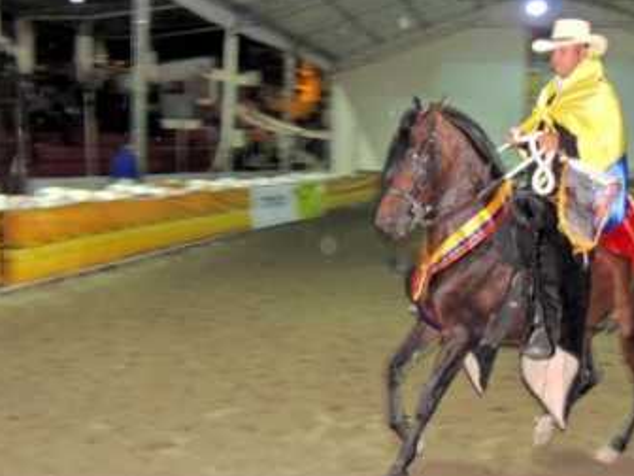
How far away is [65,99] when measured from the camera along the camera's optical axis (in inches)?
840

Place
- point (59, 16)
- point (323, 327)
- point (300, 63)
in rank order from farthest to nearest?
point (300, 63), point (59, 16), point (323, 327)

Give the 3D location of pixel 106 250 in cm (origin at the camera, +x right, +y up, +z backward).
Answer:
(-324, -20, -1282)

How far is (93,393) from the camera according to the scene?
649 centimetres

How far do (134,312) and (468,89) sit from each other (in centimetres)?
2641

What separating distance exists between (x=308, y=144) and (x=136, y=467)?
96.5 ft

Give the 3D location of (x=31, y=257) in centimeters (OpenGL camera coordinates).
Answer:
(-376, -27, -1099)

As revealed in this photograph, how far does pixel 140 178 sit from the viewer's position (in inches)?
715

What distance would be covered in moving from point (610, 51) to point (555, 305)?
1216 inches

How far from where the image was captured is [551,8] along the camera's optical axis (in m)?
27.1

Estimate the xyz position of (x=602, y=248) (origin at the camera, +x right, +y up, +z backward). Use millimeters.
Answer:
(1786, -65, -5008)

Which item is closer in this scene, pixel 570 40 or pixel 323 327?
pixel 570 40

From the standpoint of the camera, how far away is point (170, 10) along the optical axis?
24.4 metres

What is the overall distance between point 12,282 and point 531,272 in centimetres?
795

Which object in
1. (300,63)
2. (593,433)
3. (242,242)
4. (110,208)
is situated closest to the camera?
(593,433)

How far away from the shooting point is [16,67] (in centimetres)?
1958

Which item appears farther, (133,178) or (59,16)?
(59,16)

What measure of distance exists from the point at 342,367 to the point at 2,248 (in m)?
5.48

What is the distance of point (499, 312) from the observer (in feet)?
15.3

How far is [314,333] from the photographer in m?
8.78

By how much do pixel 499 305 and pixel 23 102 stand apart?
16.7 metres

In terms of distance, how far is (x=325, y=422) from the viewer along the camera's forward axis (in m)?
5.86

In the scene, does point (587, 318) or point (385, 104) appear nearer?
point (587, 318)
